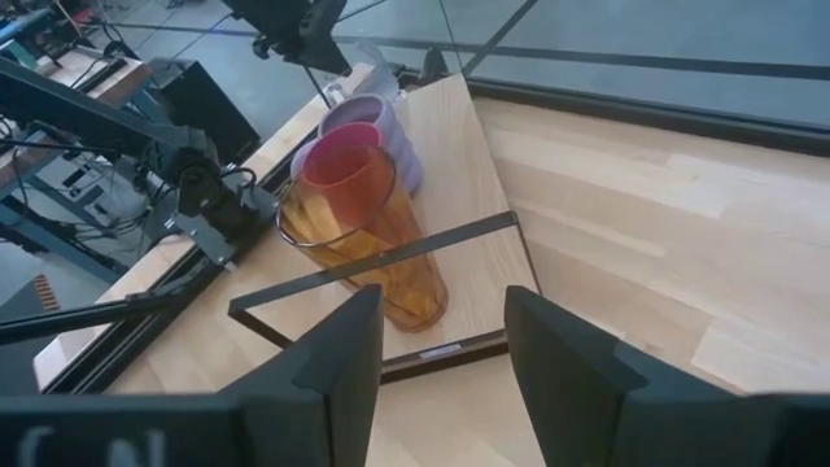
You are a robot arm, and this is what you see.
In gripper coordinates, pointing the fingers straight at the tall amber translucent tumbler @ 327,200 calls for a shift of 0.079 m to the left and 0.038 m down.
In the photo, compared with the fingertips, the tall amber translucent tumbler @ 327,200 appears higher.
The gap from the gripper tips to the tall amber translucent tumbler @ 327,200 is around 0.245 m.
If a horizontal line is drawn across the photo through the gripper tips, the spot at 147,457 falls below it.
